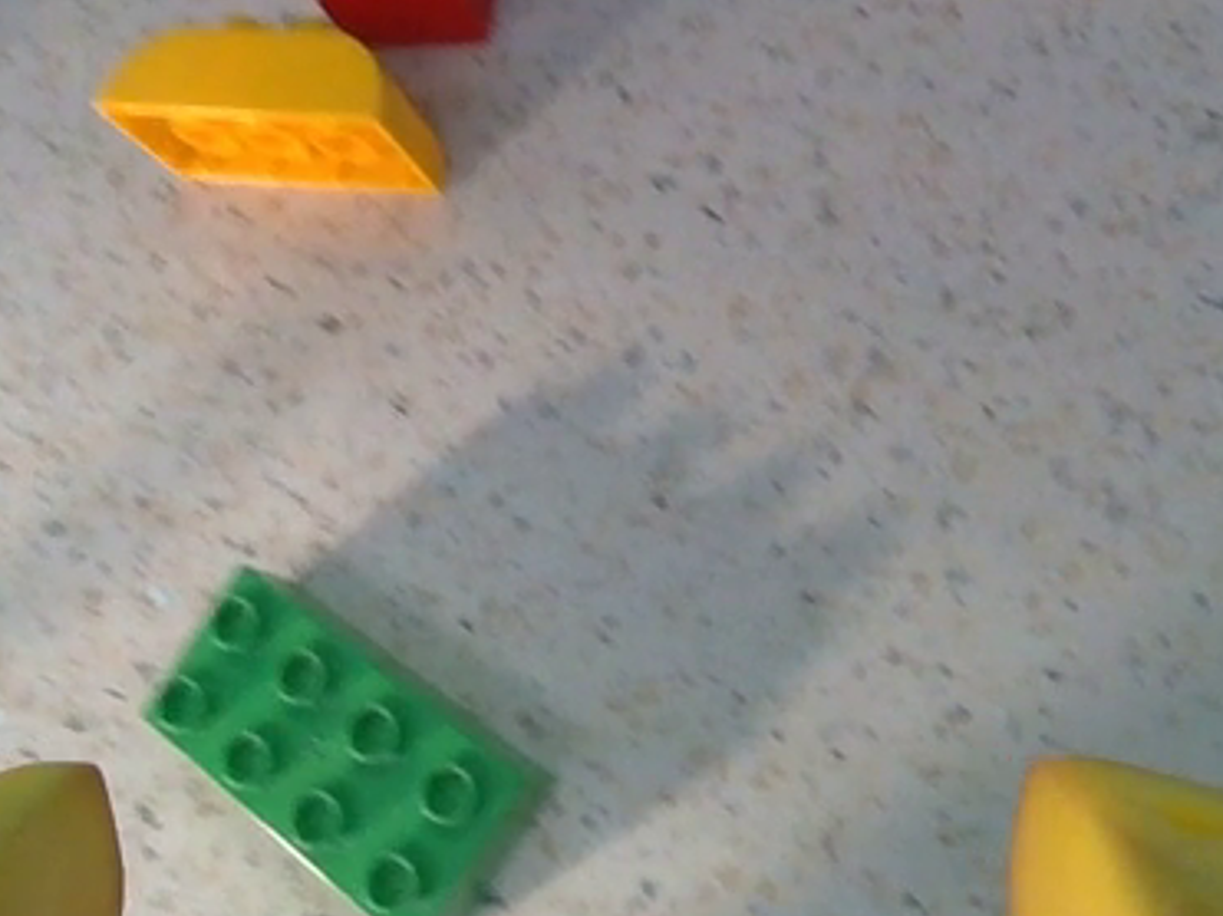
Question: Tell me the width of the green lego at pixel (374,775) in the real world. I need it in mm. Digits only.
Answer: 31

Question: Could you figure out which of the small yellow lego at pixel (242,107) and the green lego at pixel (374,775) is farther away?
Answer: small yellow lego

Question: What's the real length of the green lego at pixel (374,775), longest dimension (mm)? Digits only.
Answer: 64

